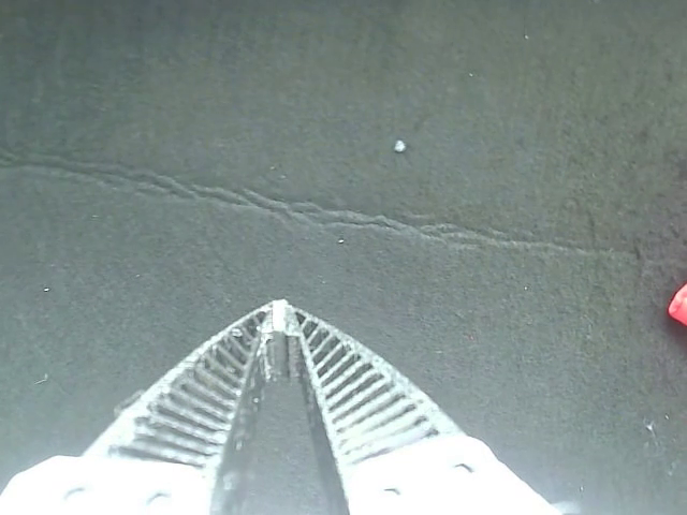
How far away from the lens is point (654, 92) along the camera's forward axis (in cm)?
28.6

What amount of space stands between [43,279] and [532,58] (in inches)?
16.51

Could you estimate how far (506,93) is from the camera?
314 millimetres

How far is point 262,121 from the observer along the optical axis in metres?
0.366

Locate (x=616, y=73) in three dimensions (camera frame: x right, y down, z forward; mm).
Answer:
(171, -107, 294)

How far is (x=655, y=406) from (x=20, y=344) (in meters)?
0.485

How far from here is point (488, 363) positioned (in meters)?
0.317

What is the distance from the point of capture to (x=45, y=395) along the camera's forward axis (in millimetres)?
422

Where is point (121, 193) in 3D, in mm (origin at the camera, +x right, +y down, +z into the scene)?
(-172, -47, 402)

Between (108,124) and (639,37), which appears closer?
(639,37)

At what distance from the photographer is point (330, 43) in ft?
1.150

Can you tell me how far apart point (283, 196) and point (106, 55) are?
0.660ft

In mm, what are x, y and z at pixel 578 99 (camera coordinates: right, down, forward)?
(152, -93, 301)

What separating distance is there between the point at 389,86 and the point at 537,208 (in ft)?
0.421

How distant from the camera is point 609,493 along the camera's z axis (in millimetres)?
300

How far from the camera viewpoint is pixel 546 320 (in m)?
0.307

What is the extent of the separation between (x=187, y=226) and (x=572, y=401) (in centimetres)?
29.6

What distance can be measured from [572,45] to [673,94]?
64 millimetres

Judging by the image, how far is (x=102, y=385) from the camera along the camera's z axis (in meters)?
0.405

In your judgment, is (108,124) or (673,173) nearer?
(673,173)
